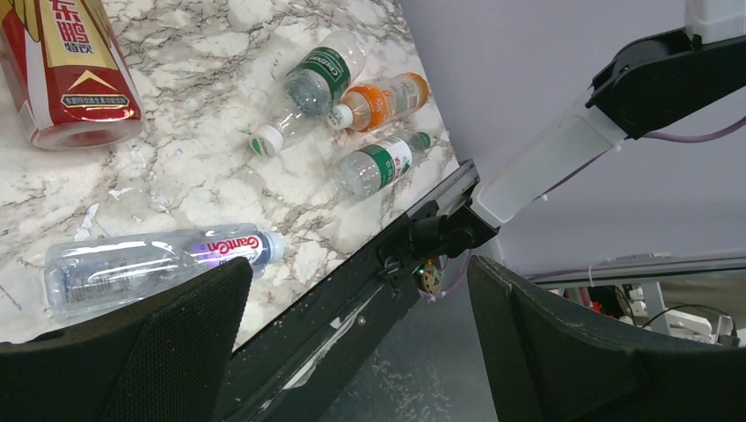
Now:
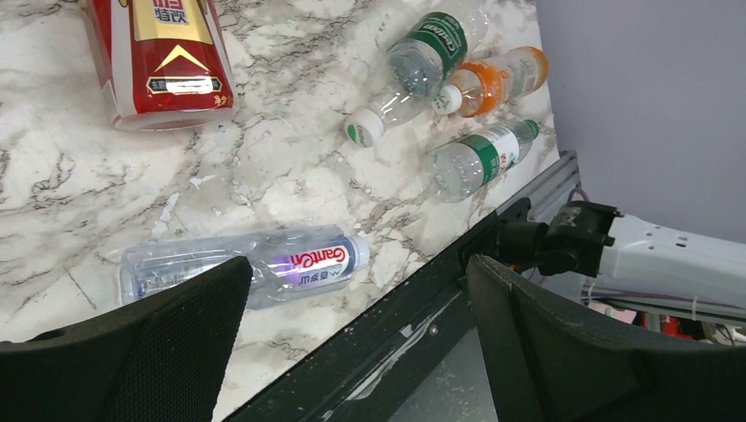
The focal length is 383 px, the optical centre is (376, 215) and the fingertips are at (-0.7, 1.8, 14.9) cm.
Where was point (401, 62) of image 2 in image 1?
[293, 86]
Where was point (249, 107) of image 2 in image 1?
[160, 130]
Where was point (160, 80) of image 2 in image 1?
[72, 97]
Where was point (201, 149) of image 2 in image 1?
[117, 165]
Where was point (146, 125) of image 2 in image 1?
[63, 138]
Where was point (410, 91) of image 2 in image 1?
[302, 108]
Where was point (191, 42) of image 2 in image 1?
[98, 68]
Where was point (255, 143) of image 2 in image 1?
[168, 160]
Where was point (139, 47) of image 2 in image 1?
[52, 72]
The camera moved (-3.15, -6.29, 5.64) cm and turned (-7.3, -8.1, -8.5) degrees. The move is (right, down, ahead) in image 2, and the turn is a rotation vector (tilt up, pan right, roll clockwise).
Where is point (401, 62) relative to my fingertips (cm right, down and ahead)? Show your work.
Match in image 1: (293, 86)
Lens distortion: small
Corrected for the turn = (293, 86) rotated by (7.3, 8.1, 8.5) degrees = (370, 24)
Shift in y = 24 - 62 = -38 px
Pixels from centre = 24 - 215 = -191 px
Depth = (focal length * move down - pixels from centre * move ahead) / shift = (383 * (-6.29) - (-191) * 5.64) / (-38) = (-2409.07 - (-1077.24)) / (-38) = -1331.83 / (-38) = 35.0 cm
Right of the camera = (x - centre x) * depth / focal length = (401 - 376) * 35.0 / 383 = 2.3 cm
Down from the camera = (y - centre y) * depth / focal length = (62 - 215) * 35.0 / 383 = -14.0 cm
From the fingertips = (right, down, depth) - fingertips = (2.3, -14.0, 35.0) - (-0.7, 1.8, 14.9) = (3.0, -15.8, 20.1) cm
Between the fingers? no
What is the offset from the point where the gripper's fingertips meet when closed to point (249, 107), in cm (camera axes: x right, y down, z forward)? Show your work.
Match in image 1: (160, 130)
Lens distortion: small
Corrected for the turn = (160, 130) rotated by (7.3, 8.1, 8.5) degrees = (237, 58)
Shift in y = 58 - 107 = -49 px
Pixels from centre = 58 - 215 = -157 px
Depth = (focal length * move down - pixels from centre * move ahead) / shift = (383 * (-6.29) - (-157) * 5.64) / (-49) = (-2409.07 - (-885.48)) / (-49) = -1523.59 / (-49) = 31.1 cm
Right of the camera = (x - centre x) * depth / focal length = (249 - 376) * 31.1 / 383 = -10.3 cm
Down from the camera = (y - centre y) * depth / focal length = (107 - 215) * 31.1 / 383 = -8.8 cm
From the fingertips = (right, down, depth) - fingertips = (-10.3, -8.8, 31.1) - (-0.7, 1.8, 14.9) = (-9.6, -10.6, 16.2) cm
Between the fingers? no
